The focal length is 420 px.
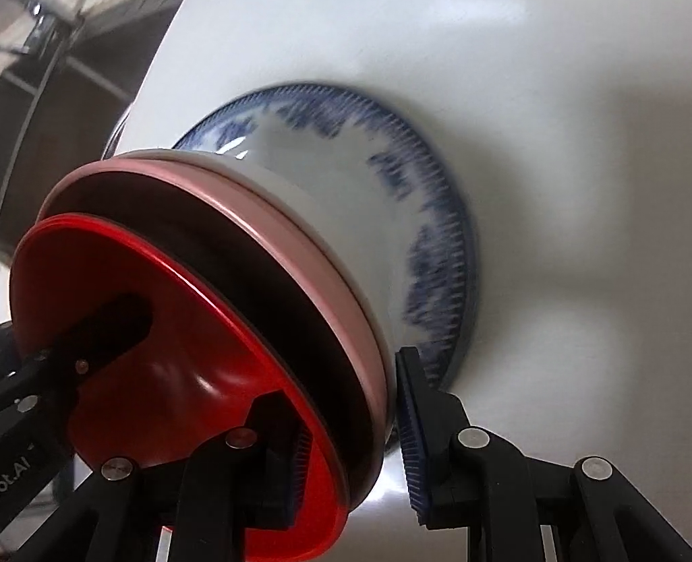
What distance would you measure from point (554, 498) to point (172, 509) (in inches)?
2.91

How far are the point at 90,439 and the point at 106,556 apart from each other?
0.102 metres

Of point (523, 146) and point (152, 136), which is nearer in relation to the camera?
point (523, 146)

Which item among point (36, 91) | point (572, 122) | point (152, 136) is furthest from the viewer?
point (36, 91)

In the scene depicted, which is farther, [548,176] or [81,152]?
[81,152]

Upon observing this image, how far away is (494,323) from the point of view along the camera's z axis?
0.184 m

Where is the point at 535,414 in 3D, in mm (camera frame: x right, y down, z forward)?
(86, 63, 170)

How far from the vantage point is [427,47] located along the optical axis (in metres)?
0.217

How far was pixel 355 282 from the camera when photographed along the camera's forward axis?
9.1 centimetres

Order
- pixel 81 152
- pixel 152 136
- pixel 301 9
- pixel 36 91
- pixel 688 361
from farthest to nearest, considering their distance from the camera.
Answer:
pixel 81 152 → pixel 36 91 → pixel 152 136 → pixel 301 9 → pixel 688 361

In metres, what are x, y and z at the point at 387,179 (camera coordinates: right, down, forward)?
(0.019, -0.048, 0.191)

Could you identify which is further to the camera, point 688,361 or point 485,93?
point 485,93

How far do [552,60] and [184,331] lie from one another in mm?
231

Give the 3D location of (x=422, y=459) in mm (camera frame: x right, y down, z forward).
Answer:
(15, 36, 77)

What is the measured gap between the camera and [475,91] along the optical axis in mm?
203

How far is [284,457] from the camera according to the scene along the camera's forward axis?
0.080m

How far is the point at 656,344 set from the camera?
15.3 cm

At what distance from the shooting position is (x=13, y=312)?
0.372 ft

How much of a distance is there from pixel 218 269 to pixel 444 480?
62mm

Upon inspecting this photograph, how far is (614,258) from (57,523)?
8.56 inches

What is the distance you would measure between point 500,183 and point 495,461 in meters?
0.154

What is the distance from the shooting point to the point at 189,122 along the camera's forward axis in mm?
282

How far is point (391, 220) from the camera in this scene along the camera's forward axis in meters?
0.189
